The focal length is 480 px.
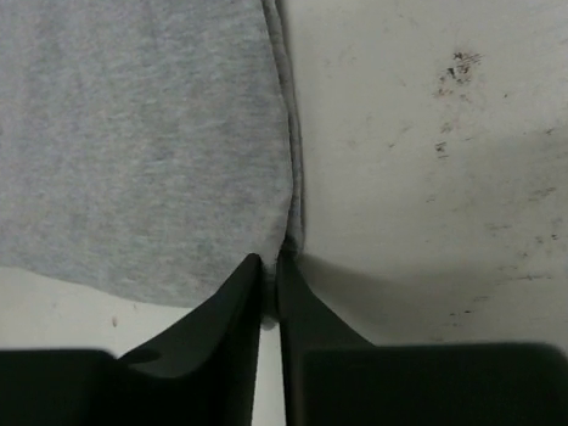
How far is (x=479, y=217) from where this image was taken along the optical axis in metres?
0.110

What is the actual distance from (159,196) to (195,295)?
0.039m

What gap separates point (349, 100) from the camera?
0.413 ft

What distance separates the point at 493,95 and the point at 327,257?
0.064 metres

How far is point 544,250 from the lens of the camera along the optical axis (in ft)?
0.336

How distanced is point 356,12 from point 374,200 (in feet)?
0.158

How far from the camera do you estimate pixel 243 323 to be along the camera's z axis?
0.383 ft

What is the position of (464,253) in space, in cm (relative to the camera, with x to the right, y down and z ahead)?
(4.3, 1.0, 11.4)

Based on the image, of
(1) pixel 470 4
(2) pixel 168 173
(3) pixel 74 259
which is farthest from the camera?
(3) pixel 74 259

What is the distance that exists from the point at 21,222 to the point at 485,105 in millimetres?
267

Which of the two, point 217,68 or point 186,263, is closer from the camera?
point 217,68

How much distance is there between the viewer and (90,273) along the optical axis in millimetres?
234

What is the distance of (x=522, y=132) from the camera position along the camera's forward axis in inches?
3.95

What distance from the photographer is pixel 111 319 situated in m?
0.237

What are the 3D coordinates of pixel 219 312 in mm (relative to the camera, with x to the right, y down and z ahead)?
(-13, 20, 98)

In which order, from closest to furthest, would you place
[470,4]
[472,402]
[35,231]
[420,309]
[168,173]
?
[472,402], [470,4], [420,309], [168,173], [35,231]

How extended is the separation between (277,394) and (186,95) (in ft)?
0.353

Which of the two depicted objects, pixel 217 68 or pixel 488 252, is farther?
pixel 217 68

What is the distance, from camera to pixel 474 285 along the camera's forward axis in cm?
11.4

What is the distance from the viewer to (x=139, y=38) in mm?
171

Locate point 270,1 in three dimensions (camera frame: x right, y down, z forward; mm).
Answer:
(-4, -59, 133)

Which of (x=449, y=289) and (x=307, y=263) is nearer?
(x=449, y=289)

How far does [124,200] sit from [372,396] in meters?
0.181
